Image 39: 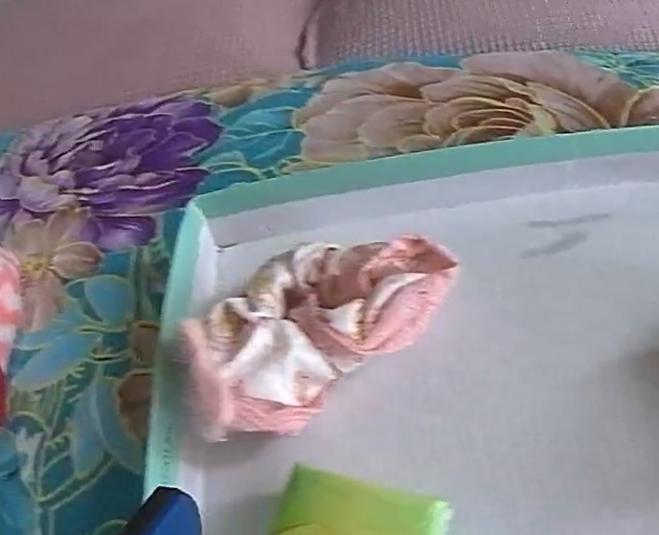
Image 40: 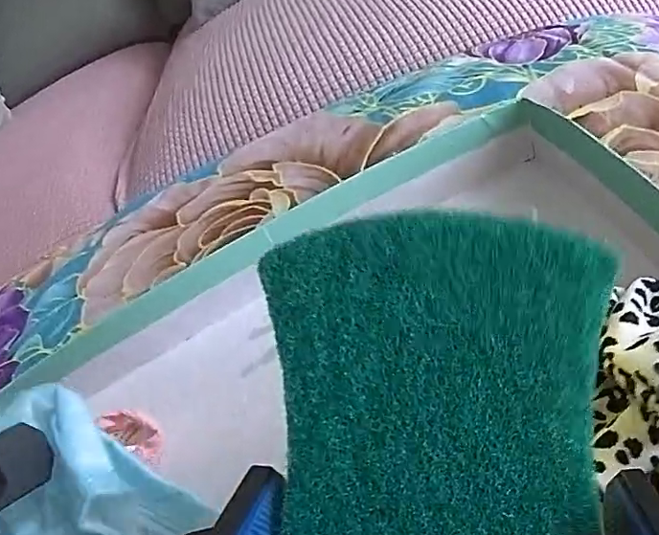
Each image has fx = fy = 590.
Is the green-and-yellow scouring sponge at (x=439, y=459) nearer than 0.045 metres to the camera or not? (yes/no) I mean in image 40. no
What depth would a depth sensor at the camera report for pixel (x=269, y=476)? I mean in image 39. 0.188 metres
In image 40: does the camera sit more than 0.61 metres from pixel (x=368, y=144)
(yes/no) no
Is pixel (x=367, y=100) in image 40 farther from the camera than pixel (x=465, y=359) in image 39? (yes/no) yes
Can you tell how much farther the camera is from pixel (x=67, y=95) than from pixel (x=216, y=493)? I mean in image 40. 0.525 metres
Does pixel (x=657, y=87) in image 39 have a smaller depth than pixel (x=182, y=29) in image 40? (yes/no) yes
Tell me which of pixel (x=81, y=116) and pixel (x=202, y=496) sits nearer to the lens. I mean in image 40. pixel (x=202, y=496)
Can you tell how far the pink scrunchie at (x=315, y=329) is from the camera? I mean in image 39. 0.189 metres
